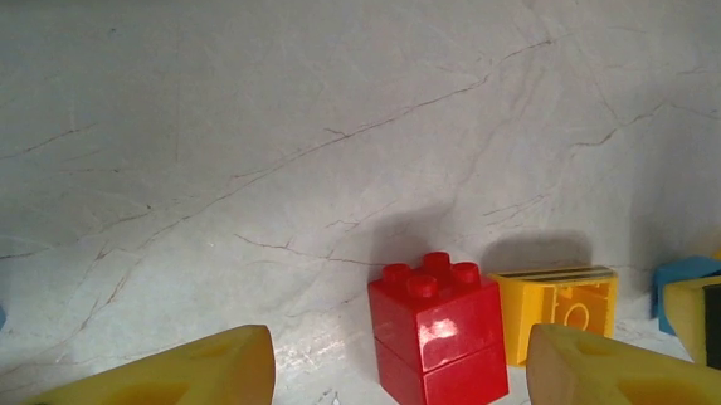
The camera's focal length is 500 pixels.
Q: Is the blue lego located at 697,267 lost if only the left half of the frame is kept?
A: yes
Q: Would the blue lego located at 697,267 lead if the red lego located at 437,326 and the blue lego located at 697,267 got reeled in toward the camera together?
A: no
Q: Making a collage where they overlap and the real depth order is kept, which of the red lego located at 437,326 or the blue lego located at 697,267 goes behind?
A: the blue lego
